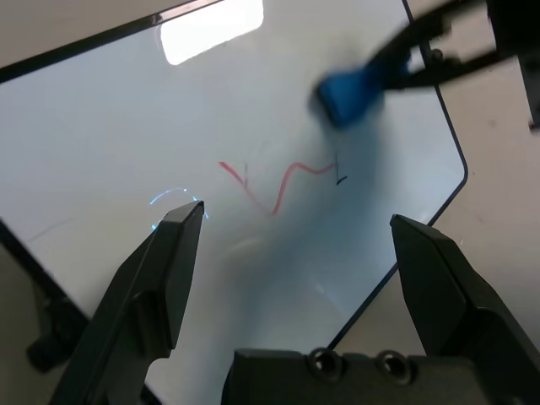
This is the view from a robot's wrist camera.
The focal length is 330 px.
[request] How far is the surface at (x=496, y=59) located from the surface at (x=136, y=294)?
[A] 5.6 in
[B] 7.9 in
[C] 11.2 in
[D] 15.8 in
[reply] B
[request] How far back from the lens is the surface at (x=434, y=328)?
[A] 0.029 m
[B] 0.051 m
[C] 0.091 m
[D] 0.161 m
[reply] C
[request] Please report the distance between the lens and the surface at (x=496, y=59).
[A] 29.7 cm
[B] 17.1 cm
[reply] B
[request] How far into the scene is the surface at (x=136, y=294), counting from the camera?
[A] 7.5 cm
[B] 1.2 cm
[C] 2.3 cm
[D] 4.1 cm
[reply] A
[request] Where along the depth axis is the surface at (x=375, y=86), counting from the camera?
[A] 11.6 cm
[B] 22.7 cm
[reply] B
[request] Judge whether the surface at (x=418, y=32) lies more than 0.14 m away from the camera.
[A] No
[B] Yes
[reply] B
